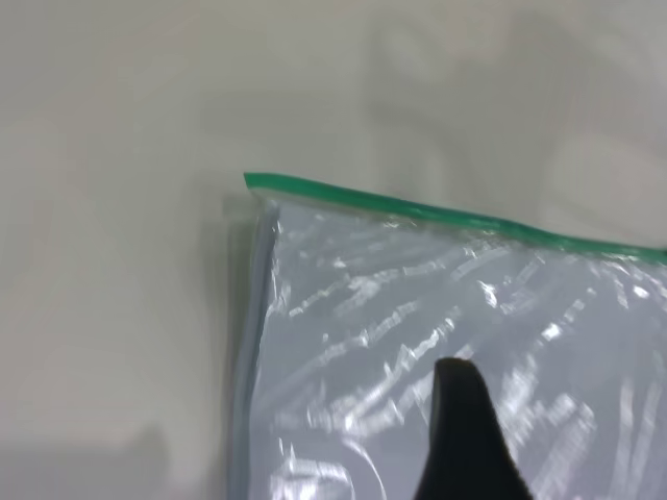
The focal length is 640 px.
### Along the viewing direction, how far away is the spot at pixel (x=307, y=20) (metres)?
0.351 metres

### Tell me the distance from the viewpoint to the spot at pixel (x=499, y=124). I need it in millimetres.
385 millimetres

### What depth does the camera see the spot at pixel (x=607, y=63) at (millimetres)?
437 millimetres

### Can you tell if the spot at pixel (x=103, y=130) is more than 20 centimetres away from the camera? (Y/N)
Y

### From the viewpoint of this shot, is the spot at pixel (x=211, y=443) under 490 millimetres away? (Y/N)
Y

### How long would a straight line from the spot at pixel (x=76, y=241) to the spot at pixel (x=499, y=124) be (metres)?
0.246 metres

